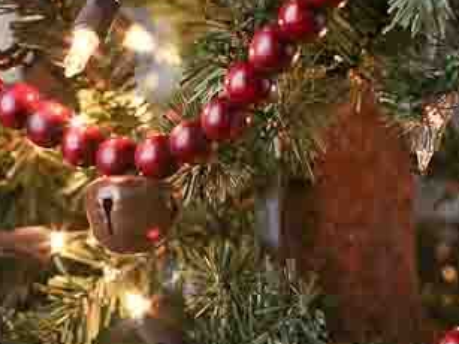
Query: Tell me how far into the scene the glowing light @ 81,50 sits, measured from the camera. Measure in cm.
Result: 58.7cm.
